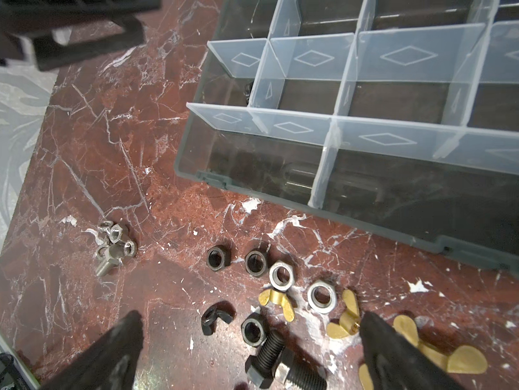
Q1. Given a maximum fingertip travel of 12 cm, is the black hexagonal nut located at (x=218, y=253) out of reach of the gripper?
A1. Yes

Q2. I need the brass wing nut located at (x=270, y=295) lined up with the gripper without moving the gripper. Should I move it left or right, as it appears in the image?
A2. left

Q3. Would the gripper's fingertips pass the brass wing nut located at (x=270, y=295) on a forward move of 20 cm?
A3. Yes

